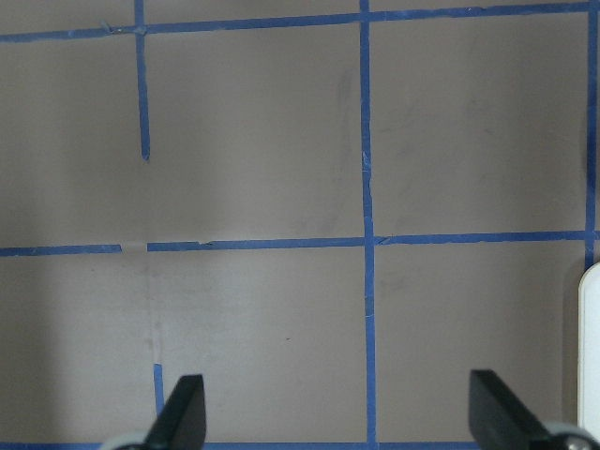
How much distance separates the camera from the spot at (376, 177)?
The spot at (376, 177) sits about 18.8 in away.

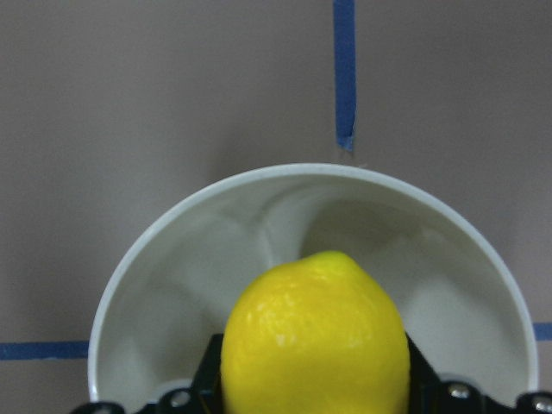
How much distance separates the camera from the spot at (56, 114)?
The spot at (56, 114) sits about 7.8 in away.

